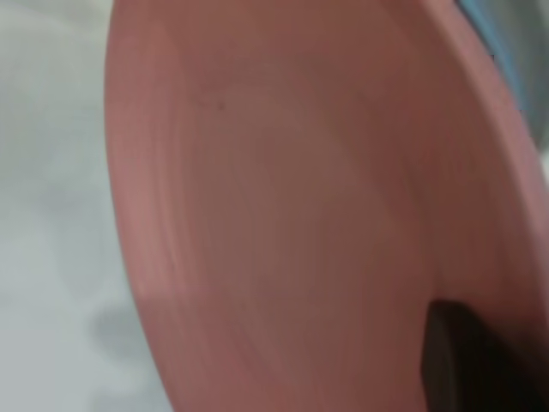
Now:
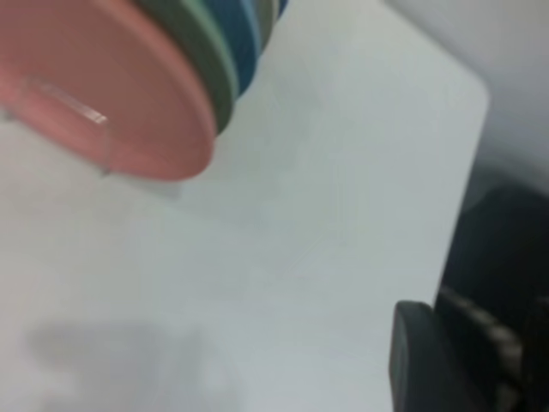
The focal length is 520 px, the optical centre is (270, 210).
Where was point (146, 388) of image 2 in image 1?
out of view
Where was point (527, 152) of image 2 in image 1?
out of view
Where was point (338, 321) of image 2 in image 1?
out of view
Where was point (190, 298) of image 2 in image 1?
out of view
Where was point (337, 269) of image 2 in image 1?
out of view
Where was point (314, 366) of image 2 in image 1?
out of view
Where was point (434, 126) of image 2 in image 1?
out of view
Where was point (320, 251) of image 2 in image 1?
out of view
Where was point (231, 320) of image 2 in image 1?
out of view
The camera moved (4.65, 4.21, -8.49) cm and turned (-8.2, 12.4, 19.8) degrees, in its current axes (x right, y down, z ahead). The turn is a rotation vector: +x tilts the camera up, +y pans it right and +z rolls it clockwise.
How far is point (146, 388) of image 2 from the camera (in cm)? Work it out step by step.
In image 1: out of view, so can't triangulate
Depth by eye ≈ 42.9 cm
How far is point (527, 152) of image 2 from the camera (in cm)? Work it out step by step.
In image 1: out of view, so can't triangulate
Depth by eye ≈ 79.8 cm
